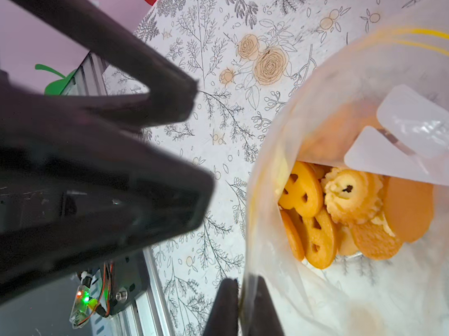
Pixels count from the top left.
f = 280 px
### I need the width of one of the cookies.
I'd say 1.3 inches.

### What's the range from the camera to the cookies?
It's 6.9 inches away.

